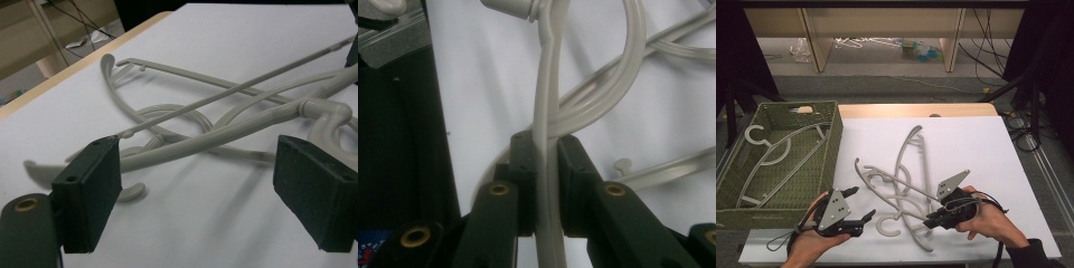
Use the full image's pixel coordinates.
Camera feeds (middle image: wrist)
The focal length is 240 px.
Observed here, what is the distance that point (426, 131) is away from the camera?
277mm

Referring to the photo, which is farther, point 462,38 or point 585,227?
point 462,38

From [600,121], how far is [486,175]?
0.293 feet

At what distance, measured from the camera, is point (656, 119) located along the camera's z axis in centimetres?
16.9

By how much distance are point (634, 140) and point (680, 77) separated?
56 millimetres

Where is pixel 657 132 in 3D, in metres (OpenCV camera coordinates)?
(0.079, -0.001, 0.166)

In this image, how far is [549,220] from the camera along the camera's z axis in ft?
0.268

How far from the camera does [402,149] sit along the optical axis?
0.254m

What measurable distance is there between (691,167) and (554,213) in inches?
3.71

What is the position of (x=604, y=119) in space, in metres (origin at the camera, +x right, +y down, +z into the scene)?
(0.047, -0.010, 0.175)

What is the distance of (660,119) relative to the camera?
0.168 metres

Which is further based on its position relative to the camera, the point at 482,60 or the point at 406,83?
the point at 406,83

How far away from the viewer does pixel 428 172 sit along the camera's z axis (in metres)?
0.254

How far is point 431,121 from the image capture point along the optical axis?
0.283 meters

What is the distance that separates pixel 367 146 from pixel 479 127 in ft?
0.448

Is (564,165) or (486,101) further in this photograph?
(486,101)

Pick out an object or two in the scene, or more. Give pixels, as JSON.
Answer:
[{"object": "hanger", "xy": [546, 138]}]

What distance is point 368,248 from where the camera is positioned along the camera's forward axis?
197mm
